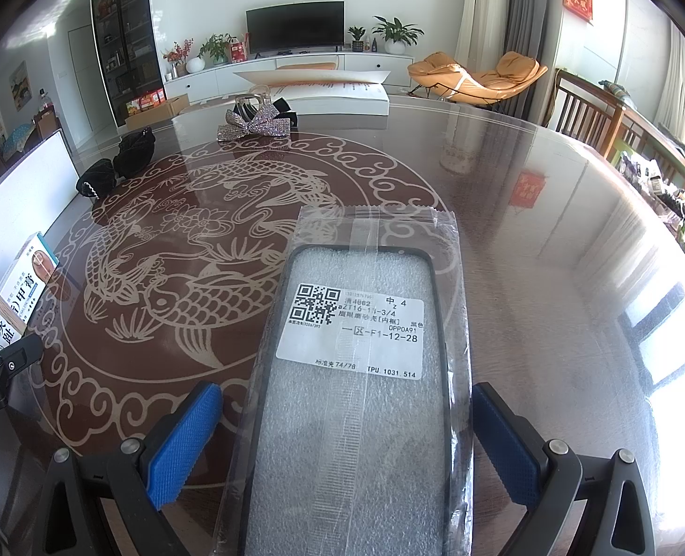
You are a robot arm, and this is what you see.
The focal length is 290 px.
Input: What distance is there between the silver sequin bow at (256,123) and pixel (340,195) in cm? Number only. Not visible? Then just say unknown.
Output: 15.8
